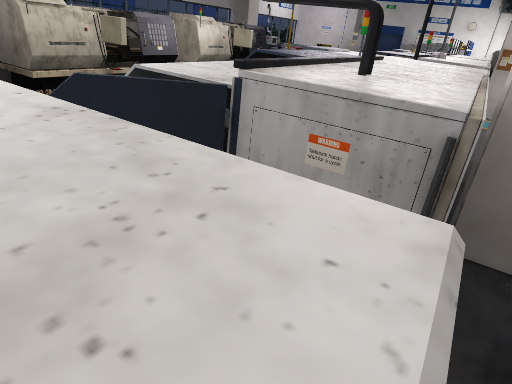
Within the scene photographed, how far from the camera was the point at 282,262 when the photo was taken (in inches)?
8.11

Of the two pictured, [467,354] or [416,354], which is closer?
[416,354]

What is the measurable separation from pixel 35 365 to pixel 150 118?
3.331ft

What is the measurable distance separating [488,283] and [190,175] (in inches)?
125.88

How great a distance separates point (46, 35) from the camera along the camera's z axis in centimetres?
579.6

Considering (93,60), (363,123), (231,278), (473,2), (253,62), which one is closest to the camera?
(231,278)

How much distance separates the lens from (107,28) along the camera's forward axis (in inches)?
245.92

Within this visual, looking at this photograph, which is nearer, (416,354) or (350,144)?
(416,354)

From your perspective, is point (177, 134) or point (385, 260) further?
point (177, 134)

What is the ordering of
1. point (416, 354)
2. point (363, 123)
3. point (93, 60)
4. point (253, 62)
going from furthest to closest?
1. point (93, 60)
2. point (253, 62)
3. point (363, 123)
4. point (416, 354)

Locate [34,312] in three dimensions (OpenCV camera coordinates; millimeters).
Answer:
(-96, 52, 154)

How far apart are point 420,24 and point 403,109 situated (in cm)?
1632.1

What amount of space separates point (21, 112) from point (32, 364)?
1.249 ft

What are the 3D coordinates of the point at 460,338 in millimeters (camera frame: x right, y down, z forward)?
(1283, 919, 2223)

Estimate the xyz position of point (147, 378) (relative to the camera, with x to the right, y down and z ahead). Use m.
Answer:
(-0.040, 0.069, 0.132)

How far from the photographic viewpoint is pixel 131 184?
27.7cm

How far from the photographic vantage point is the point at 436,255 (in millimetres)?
231

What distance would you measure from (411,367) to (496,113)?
3291 mm

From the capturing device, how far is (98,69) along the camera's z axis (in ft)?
22.217

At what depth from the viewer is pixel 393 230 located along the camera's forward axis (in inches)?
10.05

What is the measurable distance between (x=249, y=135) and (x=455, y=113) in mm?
562

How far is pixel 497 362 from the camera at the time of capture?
208.1cm

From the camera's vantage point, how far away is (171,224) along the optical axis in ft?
0.756
